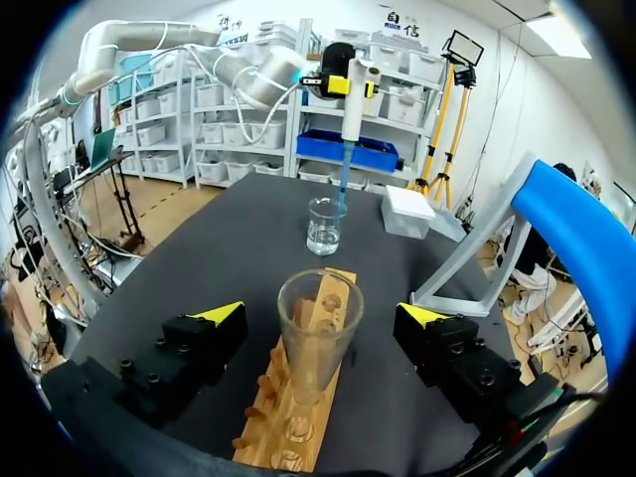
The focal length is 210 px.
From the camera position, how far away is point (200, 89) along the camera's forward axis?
1.487 m

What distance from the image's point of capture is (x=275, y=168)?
193.3 centimetres

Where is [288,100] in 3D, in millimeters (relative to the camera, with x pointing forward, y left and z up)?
(1629, 305, 1196)

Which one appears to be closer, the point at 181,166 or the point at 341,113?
the point at 341,113

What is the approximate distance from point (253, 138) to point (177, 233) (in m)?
1.625

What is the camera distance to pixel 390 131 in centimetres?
193.6

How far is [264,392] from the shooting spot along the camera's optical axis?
15.7 cm

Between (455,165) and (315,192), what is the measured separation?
2099mm

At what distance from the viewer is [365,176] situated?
6.595 ft

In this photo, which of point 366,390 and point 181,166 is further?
point 181,166

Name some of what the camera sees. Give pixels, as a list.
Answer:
- wooden rack [299, 422]
- test tube [318, 343]

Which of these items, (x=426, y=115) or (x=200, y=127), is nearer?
(x=426, y=115)

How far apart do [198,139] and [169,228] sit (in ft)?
3.778

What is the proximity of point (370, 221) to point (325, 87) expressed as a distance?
0.310 metres

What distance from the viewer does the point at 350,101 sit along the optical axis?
0.239 meters

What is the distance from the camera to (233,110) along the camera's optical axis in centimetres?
203.2

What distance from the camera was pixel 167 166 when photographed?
217.5cm

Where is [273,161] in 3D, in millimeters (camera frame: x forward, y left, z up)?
(2115, 517, 754)
